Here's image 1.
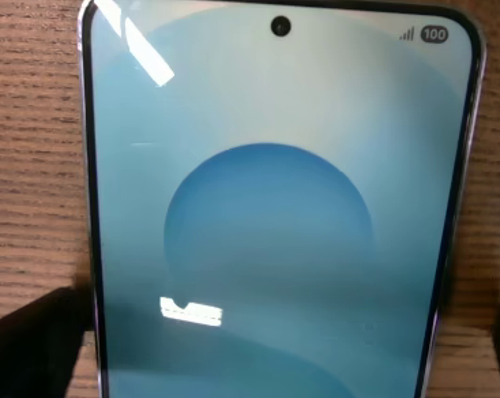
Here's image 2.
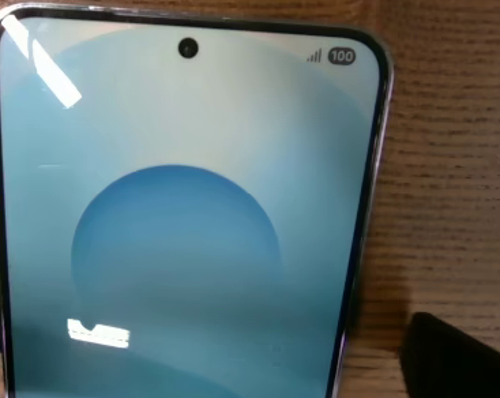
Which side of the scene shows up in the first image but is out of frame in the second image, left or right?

Left.

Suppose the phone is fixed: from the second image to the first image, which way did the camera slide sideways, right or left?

Left.

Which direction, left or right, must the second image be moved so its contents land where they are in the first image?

Right.

